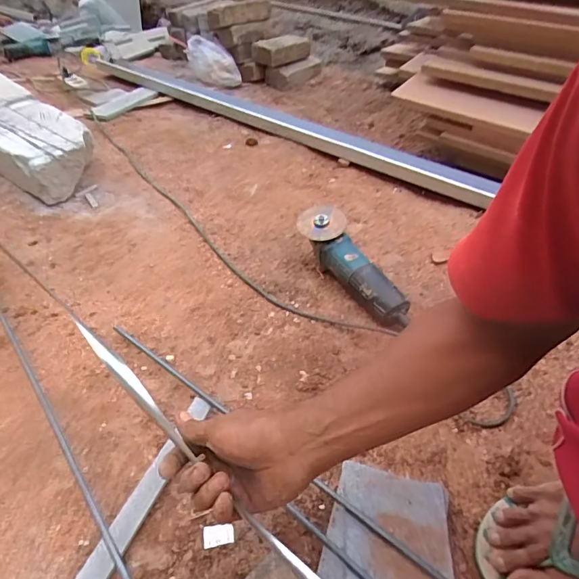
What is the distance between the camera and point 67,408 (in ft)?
1.985

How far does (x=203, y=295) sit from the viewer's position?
2.548ft

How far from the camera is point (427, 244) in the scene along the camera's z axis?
2.955 feet

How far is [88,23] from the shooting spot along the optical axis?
238.3cm

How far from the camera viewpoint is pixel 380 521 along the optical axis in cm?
49.1

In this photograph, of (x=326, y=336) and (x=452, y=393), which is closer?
(x=452, y=393)

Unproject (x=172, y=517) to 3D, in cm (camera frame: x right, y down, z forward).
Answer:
(-13.5, 26.4, 51.5)

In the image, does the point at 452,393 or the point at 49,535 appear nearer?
the point at 452,393

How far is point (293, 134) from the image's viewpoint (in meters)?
1.219

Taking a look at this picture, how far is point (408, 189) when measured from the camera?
1.071 m

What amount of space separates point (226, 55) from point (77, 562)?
1431mm

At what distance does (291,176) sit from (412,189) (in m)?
0.296

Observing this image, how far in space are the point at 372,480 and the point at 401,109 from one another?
123.3cm

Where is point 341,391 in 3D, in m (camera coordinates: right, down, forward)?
(0.047, 0.093, 0.403)

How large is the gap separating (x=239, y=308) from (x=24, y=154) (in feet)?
1.926

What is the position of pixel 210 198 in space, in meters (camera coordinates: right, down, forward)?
(-0.182, -0.210, 1.027)

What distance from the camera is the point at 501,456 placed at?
56.4 centimetres

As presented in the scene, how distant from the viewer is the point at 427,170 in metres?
1.091

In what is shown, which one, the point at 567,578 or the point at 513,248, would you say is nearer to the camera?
the point at 513,248

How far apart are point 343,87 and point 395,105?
0.684ft

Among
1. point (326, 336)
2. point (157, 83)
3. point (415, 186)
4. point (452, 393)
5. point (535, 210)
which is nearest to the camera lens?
point (535, 210)

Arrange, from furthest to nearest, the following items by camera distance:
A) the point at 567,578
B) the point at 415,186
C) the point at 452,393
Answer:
the point at 415,186 > the point at 567,578 > the point at 452,393

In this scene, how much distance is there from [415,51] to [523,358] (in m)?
1.195
